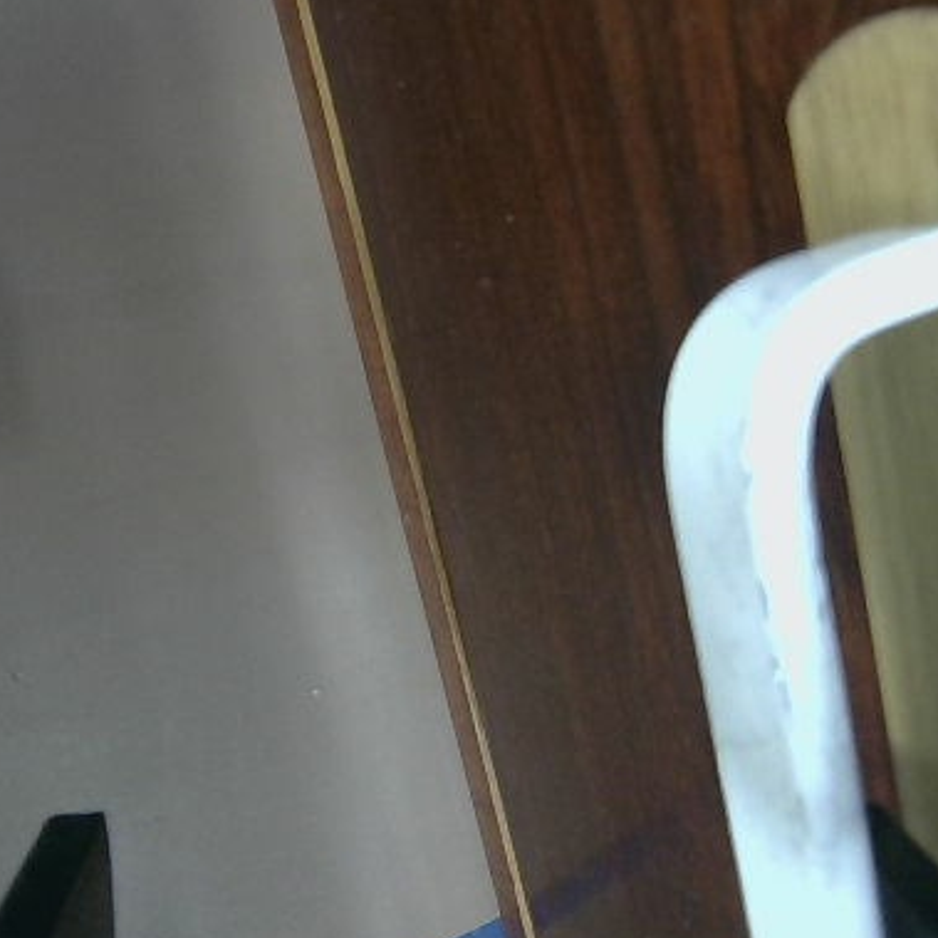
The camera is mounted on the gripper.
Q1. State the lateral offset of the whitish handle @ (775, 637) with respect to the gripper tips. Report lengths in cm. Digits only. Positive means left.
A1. -2.7

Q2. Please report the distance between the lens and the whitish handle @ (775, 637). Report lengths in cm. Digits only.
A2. 10.9

